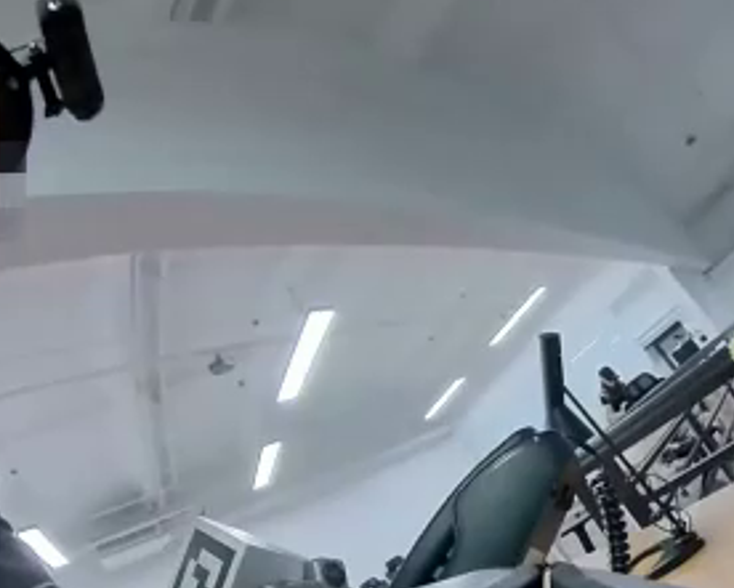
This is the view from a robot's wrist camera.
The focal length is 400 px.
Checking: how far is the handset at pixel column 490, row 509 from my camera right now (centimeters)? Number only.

17.0

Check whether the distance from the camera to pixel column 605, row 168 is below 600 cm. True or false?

true

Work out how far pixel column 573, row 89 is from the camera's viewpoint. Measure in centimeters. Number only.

285.0

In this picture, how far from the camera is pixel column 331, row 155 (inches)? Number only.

63.8

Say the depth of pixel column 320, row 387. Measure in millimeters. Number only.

4916

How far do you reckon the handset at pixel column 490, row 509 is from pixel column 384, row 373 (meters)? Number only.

5.157

